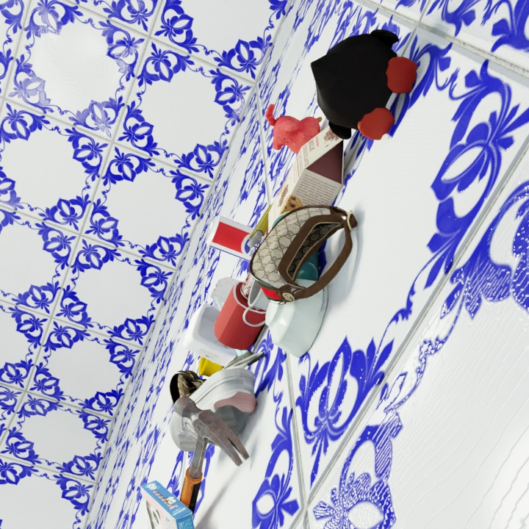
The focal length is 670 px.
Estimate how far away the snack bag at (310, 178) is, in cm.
112.7
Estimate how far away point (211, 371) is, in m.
1.179
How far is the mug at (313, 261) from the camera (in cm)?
105.8
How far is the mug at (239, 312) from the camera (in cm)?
125.5
